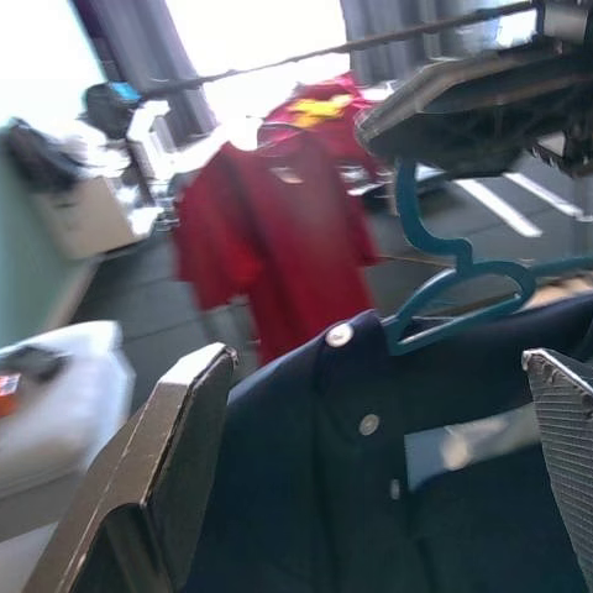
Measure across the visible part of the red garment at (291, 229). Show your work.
Real span ≈ 34.1 cm
Opposite edges: (192, 282), (350, 198)
Apparent span = √((350 - 192)² + (282 - 198)²) = 179 px
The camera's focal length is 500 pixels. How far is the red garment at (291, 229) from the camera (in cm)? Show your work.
Depth = focal length · real span / apparent span = 500 · 34.1 / 179 = 95.3 cm
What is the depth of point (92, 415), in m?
0.982
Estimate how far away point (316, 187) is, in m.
0.953
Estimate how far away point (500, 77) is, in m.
0.143
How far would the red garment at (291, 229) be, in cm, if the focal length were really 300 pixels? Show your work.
Depth = focal length · real span / apparent span = 300 · 34.1 / 179 = 57.2 cm
